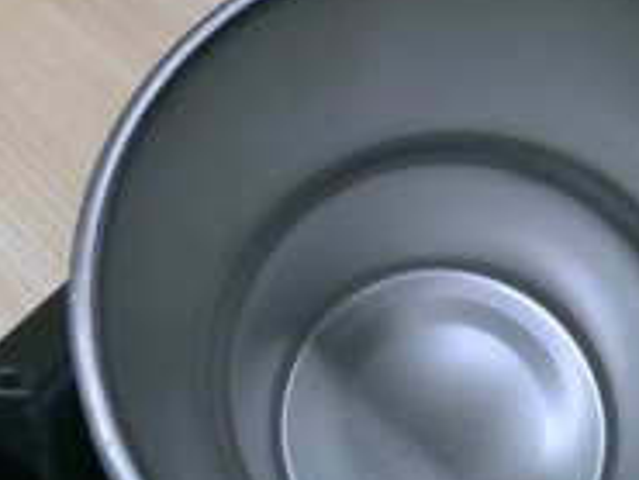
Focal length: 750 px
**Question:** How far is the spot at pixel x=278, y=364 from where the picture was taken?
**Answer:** 105 millimeters

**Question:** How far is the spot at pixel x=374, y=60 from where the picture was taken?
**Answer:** 83 millimeters

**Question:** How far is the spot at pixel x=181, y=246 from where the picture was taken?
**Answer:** 78 millimeters

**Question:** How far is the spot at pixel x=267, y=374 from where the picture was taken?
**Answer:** 103 millimeters

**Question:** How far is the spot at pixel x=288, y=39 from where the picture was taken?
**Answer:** 77 millimeters

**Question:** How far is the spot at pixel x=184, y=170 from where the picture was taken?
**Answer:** 76 millimeters

